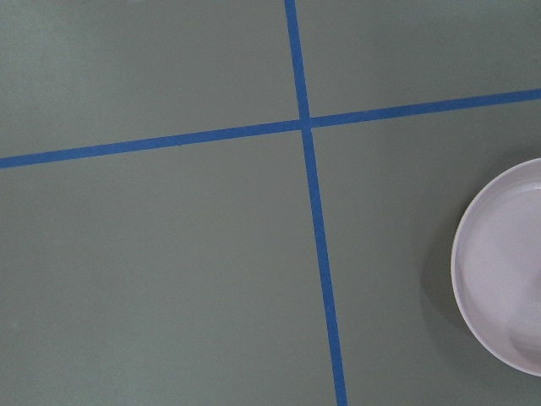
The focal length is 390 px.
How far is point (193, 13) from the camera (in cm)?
38.6
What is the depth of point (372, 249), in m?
0.38
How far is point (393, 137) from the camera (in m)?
0.38
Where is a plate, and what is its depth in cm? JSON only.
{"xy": [499, 271], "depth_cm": 37.5}
